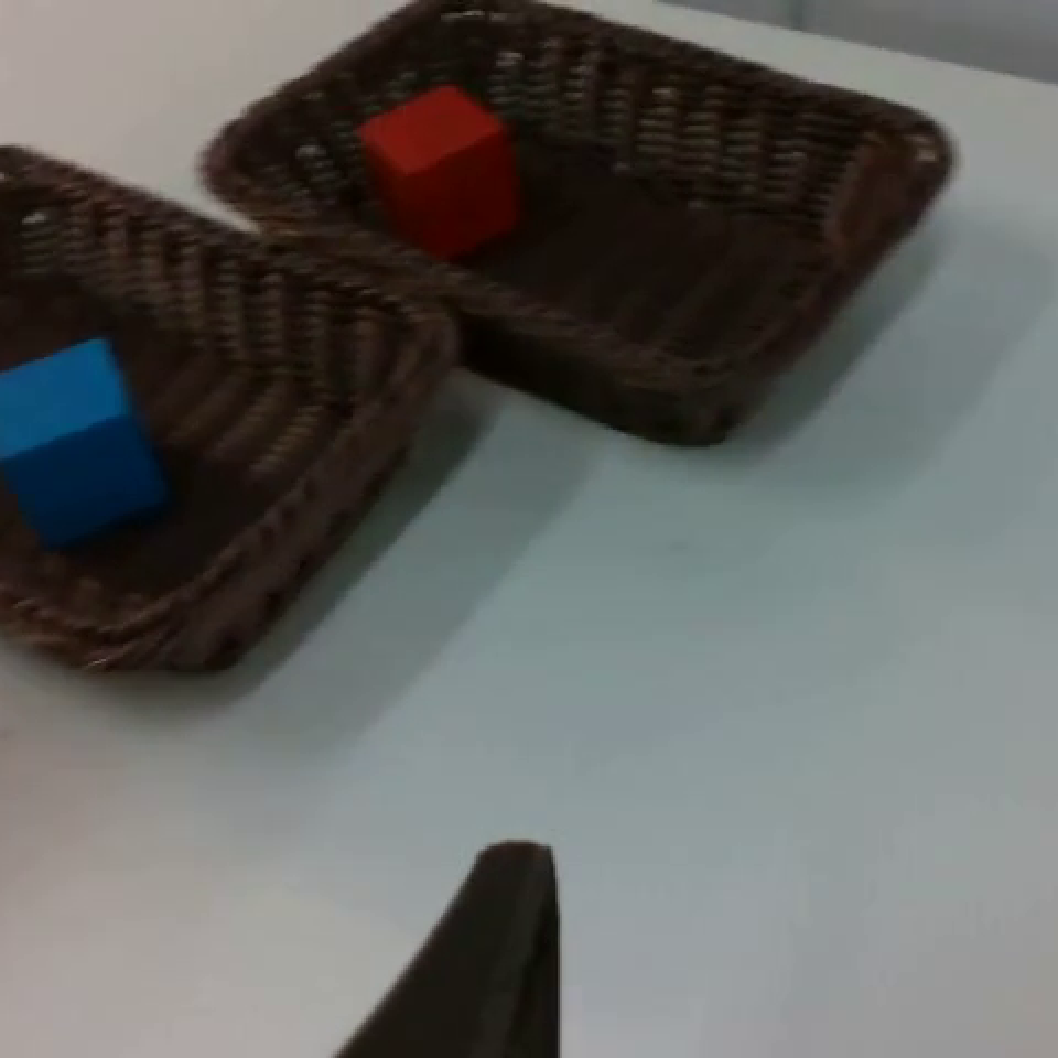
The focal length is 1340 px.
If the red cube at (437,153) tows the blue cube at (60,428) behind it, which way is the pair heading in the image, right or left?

right

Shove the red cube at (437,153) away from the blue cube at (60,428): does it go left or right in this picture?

right

